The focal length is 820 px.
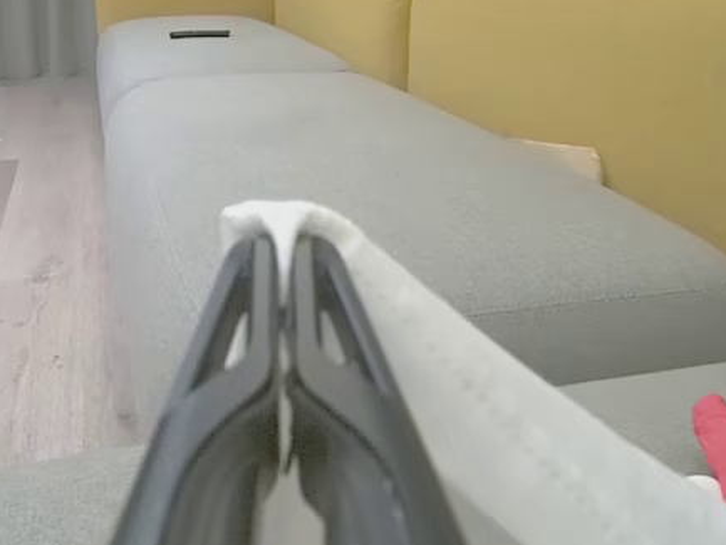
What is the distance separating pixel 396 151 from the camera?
40.16 inches

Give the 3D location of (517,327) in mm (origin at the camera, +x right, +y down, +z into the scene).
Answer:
(125, 44, 698)

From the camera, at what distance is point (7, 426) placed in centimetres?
107.9

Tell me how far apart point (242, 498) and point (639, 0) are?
3.438ft

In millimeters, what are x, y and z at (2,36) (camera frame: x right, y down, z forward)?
(-1600, -1048, 3410)

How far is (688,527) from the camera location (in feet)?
0.393

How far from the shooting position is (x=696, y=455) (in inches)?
17.23

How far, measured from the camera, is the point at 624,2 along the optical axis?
102.3 centimetres

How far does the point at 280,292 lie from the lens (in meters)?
0.091

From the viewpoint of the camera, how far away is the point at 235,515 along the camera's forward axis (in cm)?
7.1

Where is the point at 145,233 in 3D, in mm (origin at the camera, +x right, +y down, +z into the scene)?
(-245, -43, 902)

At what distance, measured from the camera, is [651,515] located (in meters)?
0.118

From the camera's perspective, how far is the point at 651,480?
12.1 centimetres

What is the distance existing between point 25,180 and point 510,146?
1.457 meters

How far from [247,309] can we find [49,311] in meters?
1.423

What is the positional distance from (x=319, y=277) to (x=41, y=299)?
4.812 feet
